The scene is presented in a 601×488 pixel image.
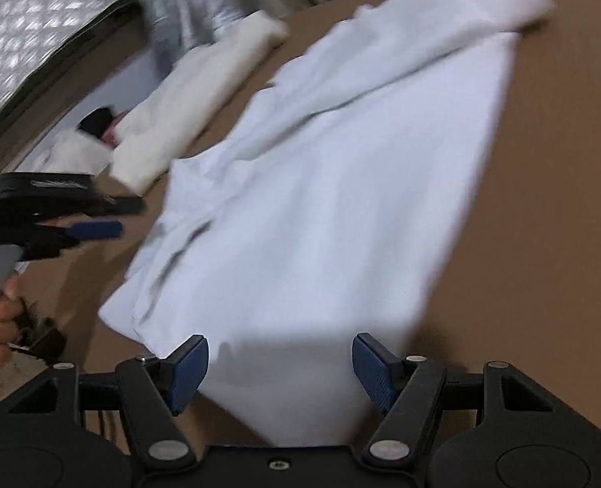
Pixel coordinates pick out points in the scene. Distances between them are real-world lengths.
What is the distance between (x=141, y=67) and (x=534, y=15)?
1.11 meters

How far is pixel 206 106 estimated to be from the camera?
0.51 m

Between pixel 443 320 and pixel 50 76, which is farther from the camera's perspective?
pixel 50 76

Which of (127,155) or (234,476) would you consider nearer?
(234,476)

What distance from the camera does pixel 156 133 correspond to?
18.86 inches

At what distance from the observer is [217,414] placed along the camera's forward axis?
0.18 meters

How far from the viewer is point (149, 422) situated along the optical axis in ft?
0.20

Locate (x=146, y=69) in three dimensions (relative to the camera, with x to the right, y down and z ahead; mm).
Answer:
(-476, -557, 1029)

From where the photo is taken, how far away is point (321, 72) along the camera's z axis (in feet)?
1.29

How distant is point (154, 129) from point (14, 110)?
66.2 cm

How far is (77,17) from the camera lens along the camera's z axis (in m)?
0.74

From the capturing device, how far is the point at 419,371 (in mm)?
88

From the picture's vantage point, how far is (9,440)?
4.5 centimetres

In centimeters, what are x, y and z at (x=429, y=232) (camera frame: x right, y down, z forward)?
(6.6, -0.6, 18.6)

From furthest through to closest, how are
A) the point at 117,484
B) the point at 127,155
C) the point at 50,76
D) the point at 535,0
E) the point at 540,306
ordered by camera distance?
1. the point at 50,76
2. the point at 127,155
3. the point at 535,0
4. the point at 540,306
5. the point at 117,484

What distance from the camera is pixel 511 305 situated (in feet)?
0.49

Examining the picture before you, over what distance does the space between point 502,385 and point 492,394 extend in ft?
0.03

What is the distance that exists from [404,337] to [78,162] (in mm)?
759

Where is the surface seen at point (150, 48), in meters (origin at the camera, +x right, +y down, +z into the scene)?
(-0.462, -0.623, 1.005)

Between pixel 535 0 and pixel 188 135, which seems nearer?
pixel 535 0

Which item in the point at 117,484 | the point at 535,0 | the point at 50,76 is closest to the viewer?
the point at 117,484

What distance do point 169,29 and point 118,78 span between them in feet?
0.73

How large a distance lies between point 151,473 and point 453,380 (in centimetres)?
7.3
